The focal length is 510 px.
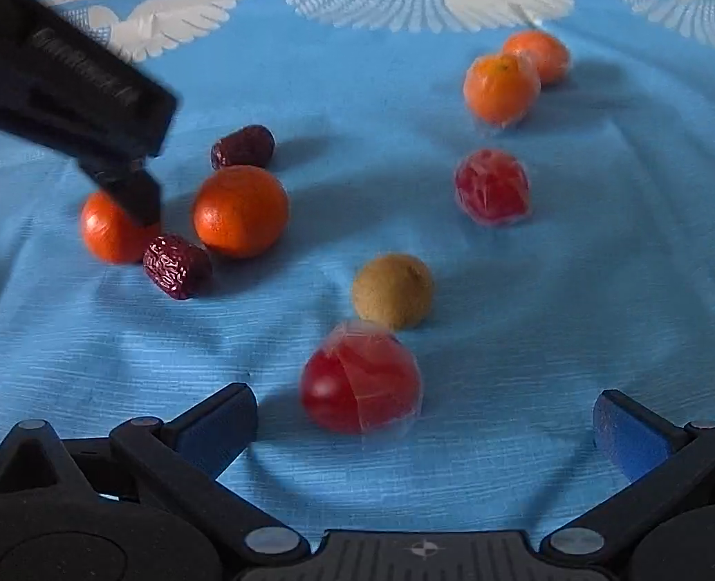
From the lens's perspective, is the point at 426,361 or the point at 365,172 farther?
the point at 365,172

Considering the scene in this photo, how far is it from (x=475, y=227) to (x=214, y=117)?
0.158 metres

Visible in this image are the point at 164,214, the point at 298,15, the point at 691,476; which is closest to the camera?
the point at 691,476

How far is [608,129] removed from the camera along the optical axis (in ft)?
0.750

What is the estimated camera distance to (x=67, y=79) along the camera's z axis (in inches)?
4.29

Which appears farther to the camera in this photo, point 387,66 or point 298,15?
point 298,15

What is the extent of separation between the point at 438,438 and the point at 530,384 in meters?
0.032

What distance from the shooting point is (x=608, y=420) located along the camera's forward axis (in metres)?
0.116

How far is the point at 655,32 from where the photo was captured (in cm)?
32.2

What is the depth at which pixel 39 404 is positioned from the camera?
0.474 ft

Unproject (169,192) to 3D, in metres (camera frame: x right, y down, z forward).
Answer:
(-0.086, -0.043, 0.220)

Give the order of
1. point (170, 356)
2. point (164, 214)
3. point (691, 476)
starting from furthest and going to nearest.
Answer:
point (164, 214), point (170, 356), point (691, 476)

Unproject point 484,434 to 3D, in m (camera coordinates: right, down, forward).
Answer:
(0.034, 0.039, 0.134)

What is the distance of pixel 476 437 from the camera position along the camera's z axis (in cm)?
13.3

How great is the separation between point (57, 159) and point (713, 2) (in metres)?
0.586

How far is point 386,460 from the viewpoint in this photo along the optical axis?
131 mm

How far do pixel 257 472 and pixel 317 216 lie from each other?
4.05 inches

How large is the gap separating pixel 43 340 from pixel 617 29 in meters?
0.411

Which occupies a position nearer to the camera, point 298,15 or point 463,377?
point 463,377

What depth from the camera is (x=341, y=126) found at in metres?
0.242

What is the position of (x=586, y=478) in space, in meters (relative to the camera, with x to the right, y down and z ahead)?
(0.059, 0.050, 0.121)

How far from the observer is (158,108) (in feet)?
0.407

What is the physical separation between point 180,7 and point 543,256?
38.8 centimetres
